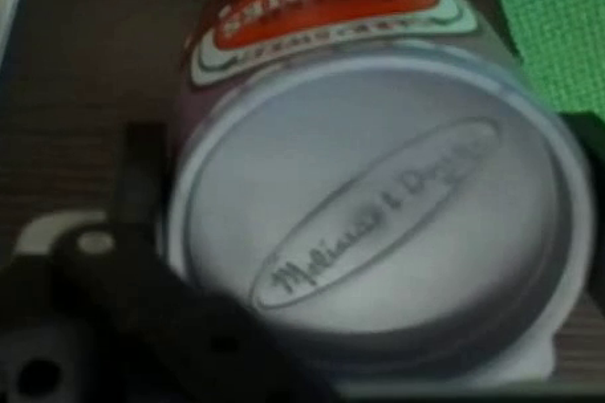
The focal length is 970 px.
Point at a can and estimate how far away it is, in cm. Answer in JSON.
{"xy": [381, 211], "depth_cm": 14.0}
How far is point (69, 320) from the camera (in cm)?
11.4
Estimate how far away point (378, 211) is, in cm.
14.0
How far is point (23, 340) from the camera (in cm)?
11.2
